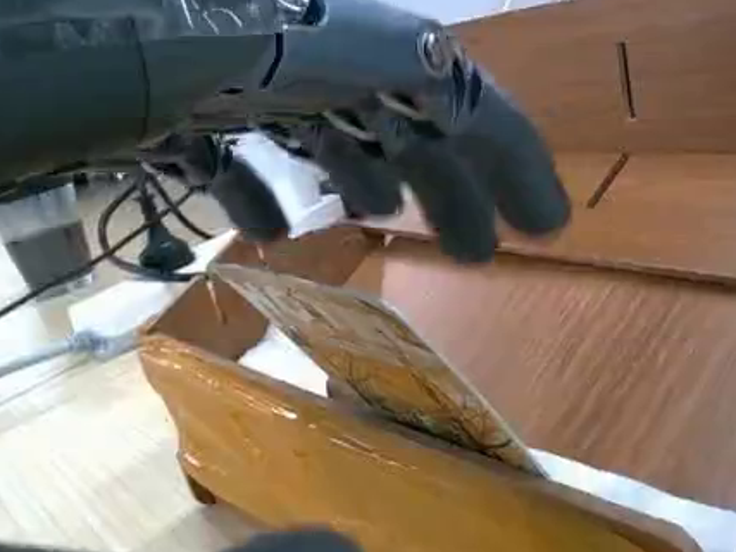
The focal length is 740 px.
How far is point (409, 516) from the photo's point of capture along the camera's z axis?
0.162 meters

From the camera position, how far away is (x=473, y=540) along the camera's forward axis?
0.483 feet

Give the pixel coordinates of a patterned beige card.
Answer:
[381, 370]

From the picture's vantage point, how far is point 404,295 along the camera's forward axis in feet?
0.896

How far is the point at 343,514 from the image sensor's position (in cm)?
18.7

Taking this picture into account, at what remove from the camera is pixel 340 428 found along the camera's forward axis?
0.552 feet

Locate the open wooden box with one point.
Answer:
[709, 95]

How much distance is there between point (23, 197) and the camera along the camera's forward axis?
0.635 metres

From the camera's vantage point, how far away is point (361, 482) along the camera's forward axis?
172 mm

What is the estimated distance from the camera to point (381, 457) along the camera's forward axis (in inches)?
6.27
